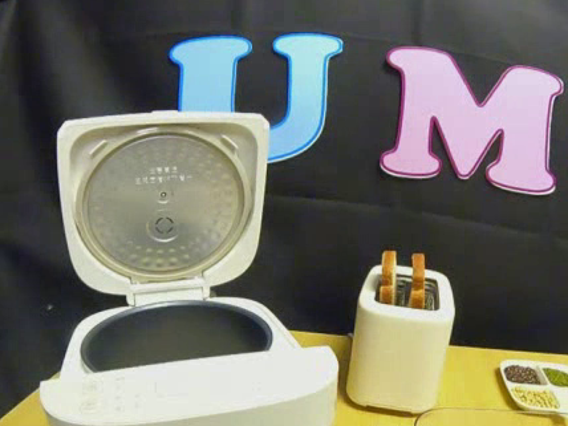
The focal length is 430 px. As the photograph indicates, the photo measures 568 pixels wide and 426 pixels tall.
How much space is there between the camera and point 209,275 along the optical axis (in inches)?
21.29

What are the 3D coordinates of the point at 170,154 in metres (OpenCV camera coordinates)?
(-0.128, -0.081, 0.478)

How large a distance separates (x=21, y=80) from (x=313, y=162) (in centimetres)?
70.8

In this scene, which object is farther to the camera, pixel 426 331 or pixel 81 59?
pixel 81 59

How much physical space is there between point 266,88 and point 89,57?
405mm

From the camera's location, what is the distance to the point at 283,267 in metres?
0.794

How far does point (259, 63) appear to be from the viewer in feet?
2.603

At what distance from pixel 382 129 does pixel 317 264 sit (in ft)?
1.032

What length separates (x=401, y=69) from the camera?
0.747 meters

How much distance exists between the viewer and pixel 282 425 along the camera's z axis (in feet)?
0.821

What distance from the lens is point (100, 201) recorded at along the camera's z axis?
471mm

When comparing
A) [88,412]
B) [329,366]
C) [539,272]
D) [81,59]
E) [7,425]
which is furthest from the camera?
[81,59]

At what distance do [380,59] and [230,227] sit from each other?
0.491 meters

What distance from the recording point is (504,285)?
740mm

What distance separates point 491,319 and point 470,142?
392 millimetres

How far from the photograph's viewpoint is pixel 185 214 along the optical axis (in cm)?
51.1

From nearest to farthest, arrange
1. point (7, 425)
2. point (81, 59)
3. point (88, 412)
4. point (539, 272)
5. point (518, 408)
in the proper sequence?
point (88, 412) → point (7, 425) → point (518, 408) → point (539, 272) → point (81, 59)

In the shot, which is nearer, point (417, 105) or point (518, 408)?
point (518, 408)

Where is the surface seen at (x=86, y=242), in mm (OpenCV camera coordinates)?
(-237, 28, 476)

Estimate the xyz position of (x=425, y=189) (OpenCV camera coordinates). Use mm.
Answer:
(257, -60, 759)

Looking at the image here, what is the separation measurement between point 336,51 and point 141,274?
0.583 metres

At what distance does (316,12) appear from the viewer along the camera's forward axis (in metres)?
0.765

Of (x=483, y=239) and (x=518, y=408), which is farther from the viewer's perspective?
(x=483, y=239)
